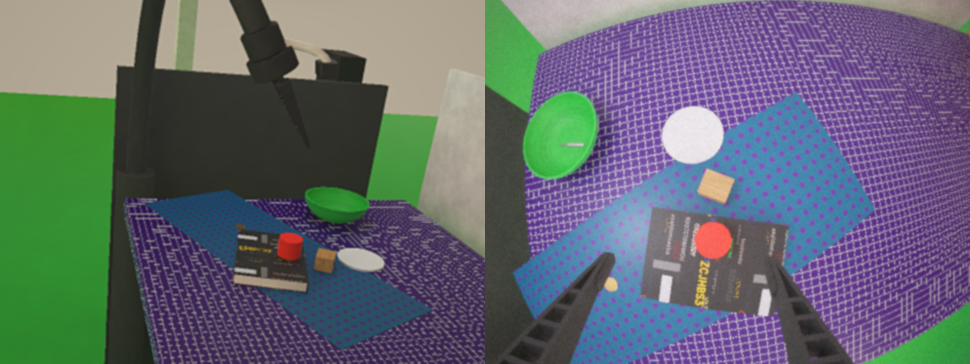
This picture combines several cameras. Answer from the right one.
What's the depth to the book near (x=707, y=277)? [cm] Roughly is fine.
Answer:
31
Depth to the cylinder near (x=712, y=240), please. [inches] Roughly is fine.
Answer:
11
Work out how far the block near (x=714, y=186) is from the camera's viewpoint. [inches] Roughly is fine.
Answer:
13
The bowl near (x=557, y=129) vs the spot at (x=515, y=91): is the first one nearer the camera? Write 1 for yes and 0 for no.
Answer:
1
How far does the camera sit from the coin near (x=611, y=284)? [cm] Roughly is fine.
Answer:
31
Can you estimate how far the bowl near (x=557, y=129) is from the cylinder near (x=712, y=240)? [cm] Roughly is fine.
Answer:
32
